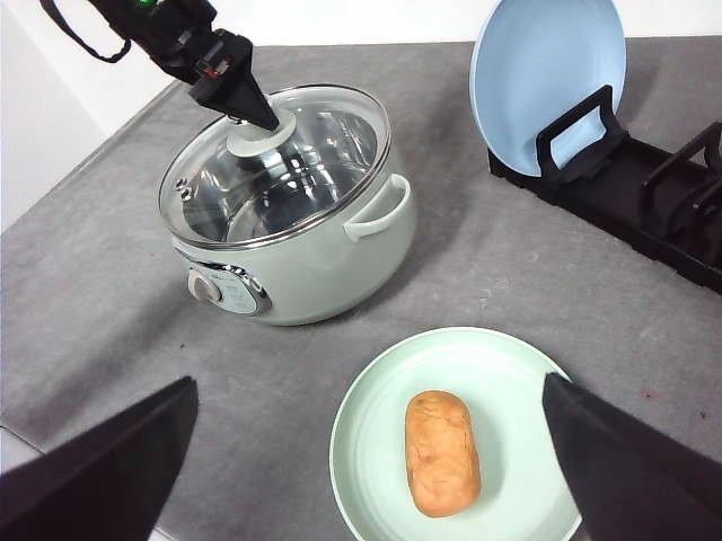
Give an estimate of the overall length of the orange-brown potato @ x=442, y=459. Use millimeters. About 87mm
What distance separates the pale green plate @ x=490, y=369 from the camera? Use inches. About 17.2in
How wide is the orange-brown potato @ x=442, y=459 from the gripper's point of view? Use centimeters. About 4.9cm
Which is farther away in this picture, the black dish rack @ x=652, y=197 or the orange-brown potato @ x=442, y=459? The black dish rack
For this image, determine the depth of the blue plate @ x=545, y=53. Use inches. About 21.0in
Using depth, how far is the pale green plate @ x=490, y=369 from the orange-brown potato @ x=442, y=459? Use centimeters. About 10.8cm
